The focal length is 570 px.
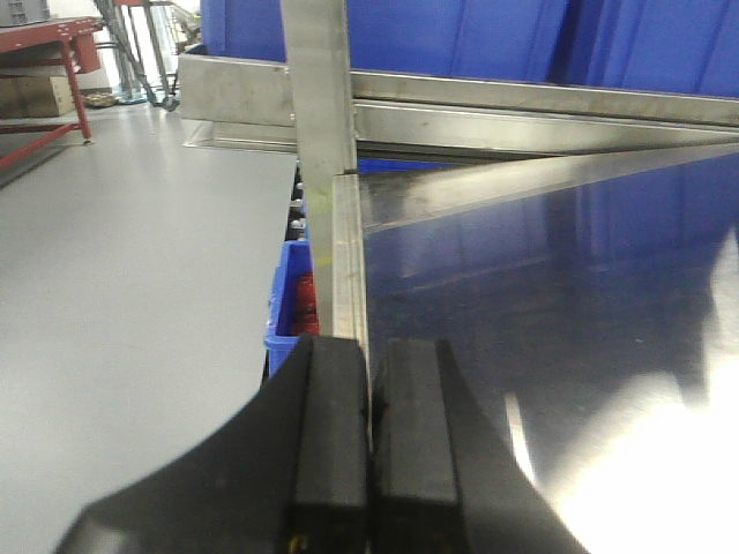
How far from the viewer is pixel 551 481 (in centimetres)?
24.8

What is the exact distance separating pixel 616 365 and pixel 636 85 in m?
0.495

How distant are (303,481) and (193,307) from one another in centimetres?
189.4

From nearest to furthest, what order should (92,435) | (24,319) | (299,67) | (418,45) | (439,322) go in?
(439,322)
(299,67)
(418,45)
(92,435)
(24,319)

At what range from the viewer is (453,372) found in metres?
0.102

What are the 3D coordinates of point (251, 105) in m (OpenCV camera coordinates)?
(-0.119, -0.164, 0.648)

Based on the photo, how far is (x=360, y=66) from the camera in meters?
0.699

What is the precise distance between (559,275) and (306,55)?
0.315 metres

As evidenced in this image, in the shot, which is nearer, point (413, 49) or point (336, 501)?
point (336, 501)

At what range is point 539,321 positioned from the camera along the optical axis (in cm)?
35.6

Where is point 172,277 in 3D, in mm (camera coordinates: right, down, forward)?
(-667, 99, 2075)

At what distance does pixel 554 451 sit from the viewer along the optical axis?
0.860ft

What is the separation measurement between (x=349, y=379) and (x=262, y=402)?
0.053 feet

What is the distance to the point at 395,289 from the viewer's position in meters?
0.402

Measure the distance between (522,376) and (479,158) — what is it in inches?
15.95

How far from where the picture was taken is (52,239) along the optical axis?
2389 millimetres

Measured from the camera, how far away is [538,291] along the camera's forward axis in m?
0.386

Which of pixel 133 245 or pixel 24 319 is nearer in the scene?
pixel 24 319

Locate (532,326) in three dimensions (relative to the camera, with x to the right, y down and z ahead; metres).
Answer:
(0.109, 0.047, 0.352)

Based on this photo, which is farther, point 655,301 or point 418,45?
point 418,45

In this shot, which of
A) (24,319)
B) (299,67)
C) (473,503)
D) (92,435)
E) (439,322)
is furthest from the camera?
(24,319)

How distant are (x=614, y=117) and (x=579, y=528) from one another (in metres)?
0.554

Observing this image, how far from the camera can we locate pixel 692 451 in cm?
26.0
